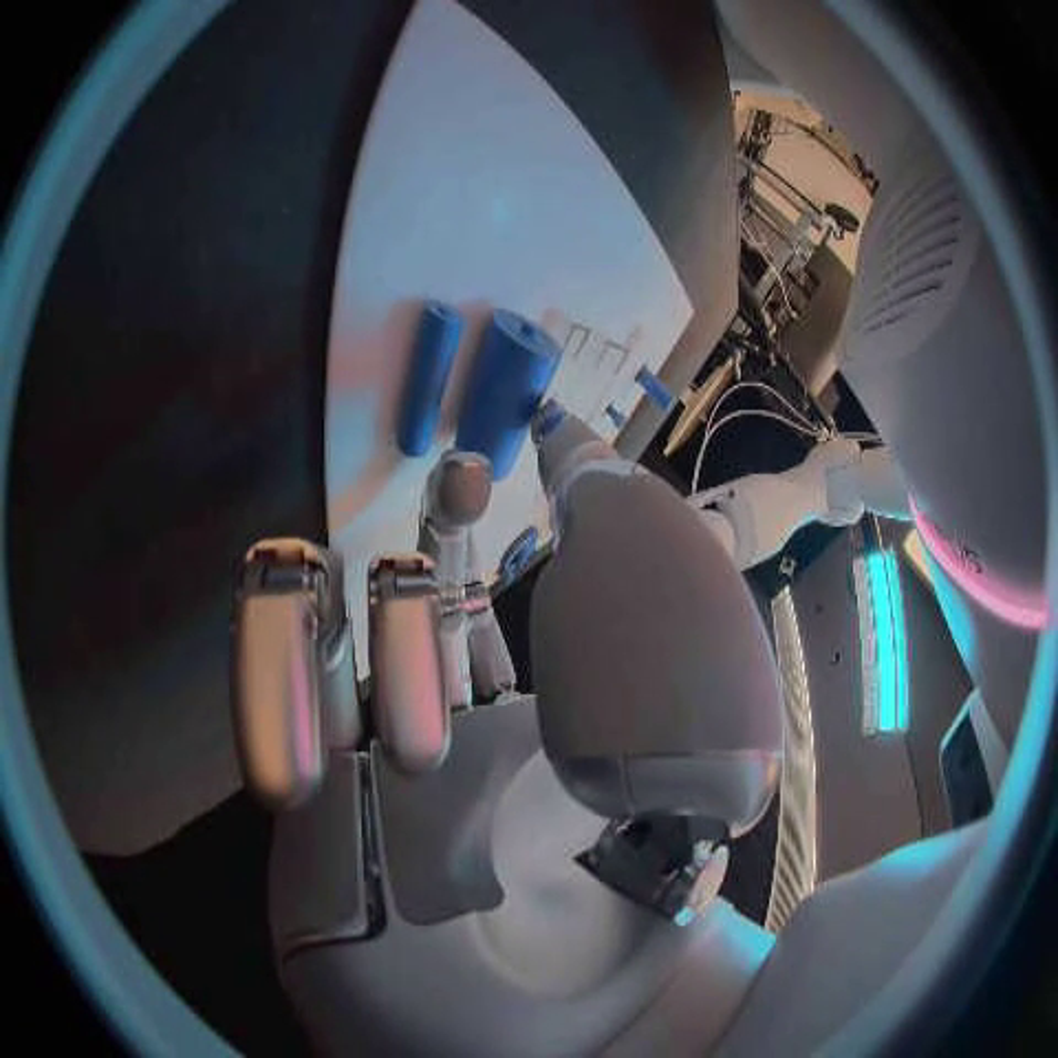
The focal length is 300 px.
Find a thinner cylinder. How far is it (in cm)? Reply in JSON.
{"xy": [430, 375], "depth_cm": 9.6}
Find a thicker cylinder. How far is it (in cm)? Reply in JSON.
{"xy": [510, 386], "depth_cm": 11.4}
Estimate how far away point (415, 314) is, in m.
0.091
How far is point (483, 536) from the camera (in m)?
0.274
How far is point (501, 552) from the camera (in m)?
0.356
